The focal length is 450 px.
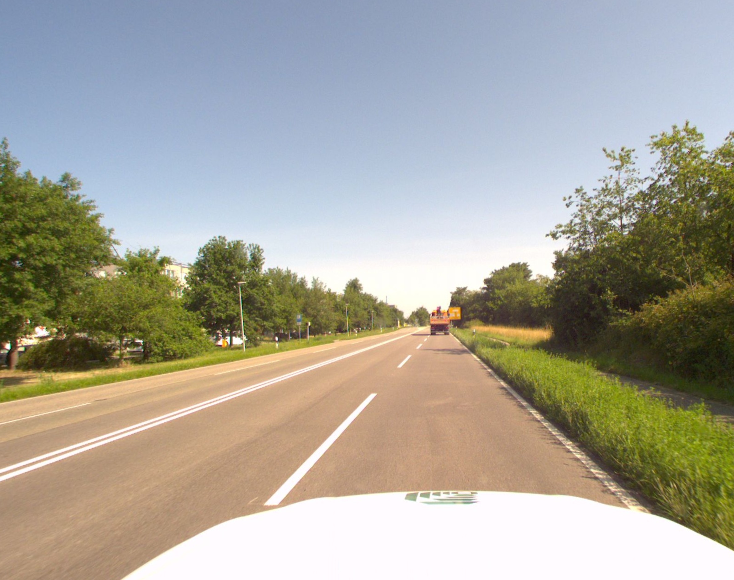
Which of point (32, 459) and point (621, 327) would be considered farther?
point (621, 327)

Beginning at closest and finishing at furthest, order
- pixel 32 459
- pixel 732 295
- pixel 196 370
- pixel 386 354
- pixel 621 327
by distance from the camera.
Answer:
pixel 32 459 < pixel 732 295 < pixel 621 327 < pixel 196 370 < pixel 386 354

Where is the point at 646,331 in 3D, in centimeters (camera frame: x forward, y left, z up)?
(1331, -911, -132)

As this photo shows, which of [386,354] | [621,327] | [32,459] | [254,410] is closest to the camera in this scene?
[32,459]

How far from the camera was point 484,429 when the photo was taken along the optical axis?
19.8 ft

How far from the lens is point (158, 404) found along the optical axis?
10029 mm

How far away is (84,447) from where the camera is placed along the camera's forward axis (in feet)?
20.7

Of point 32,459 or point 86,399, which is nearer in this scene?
point 32,459

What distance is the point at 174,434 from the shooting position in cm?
686

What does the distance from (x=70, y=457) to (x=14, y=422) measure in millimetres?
4384

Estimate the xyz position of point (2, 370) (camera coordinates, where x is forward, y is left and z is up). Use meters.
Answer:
(33.80, 23.81, -5.44)

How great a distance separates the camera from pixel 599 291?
1958 centimetres

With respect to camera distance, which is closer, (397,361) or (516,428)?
(516,428)

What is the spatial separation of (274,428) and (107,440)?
213 centimetres

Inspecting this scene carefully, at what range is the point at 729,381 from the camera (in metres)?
8.51

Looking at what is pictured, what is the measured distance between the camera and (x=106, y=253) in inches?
936

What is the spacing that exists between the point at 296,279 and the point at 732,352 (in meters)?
72.2

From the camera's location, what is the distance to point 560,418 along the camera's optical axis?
244 inches

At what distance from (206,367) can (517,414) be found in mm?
18159

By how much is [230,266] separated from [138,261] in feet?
29.7

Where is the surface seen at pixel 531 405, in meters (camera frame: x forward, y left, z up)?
(7.70, -3.02, -2.07)

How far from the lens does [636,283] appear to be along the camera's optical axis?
18404 mm

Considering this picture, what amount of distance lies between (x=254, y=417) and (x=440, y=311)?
1984 inches
